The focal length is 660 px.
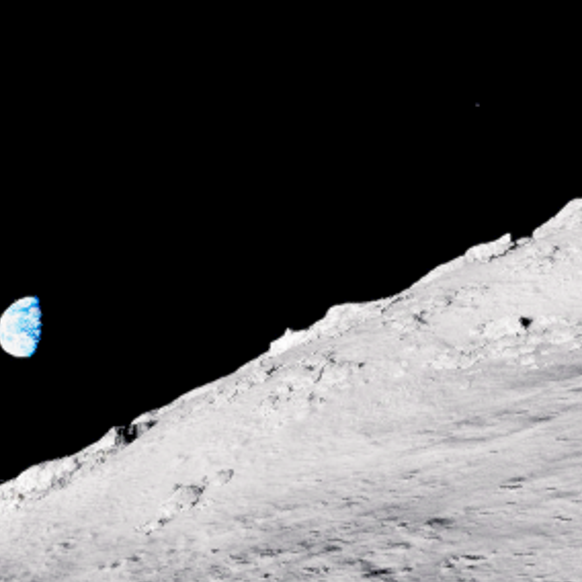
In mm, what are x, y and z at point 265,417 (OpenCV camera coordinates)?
(-1440, 8252, 44420)

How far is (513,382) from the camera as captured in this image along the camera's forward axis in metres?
33.7

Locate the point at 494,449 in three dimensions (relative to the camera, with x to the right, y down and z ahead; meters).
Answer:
(7.86, 6.03, 24.72)

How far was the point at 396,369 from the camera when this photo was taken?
41815 millimetres

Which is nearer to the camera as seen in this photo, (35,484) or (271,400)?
(271,400)

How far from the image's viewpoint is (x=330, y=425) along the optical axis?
38364 mm

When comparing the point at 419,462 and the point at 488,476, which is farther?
the point at 419,462

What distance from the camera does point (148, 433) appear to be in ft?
186

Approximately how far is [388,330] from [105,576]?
2632 cm

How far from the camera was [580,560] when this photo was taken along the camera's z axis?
14.3 metres

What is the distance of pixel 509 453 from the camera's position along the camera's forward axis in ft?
76.9

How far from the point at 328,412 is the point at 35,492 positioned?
2691 centimetres

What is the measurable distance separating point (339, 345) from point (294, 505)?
22.9 meters

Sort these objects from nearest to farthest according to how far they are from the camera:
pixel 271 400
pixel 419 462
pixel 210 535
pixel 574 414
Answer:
pixel 574 414 → pixel 419 462 → pixel 210 535 → pixel 271 400

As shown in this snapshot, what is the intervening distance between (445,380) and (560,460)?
17.0m

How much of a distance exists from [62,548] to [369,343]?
23.3 m

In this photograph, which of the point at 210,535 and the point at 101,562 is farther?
the point at 101,562

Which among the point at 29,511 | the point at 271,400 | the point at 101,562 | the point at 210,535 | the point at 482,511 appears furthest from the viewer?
the point at 29,511

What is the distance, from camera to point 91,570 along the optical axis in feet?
109

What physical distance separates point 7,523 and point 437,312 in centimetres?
3493

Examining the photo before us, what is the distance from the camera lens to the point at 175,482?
41186mm

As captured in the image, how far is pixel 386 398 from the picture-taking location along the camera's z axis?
38.4m

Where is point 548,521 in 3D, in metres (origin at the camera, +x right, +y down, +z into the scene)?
(6.71, 5.95, 16.75)
